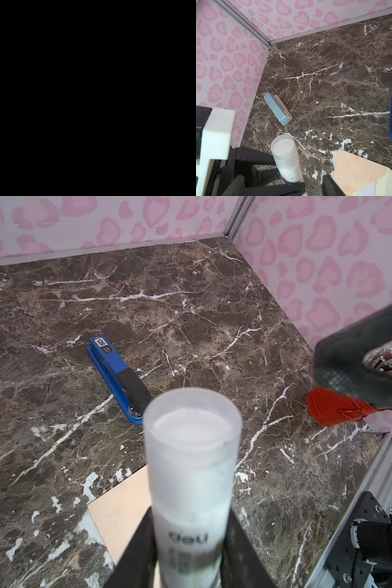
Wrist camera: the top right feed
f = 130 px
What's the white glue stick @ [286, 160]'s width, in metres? 0.024 m
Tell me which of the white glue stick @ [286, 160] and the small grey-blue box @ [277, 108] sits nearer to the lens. the white glue stick
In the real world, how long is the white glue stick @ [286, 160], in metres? 0.051 m
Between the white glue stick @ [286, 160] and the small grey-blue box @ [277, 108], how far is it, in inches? 14.8 in
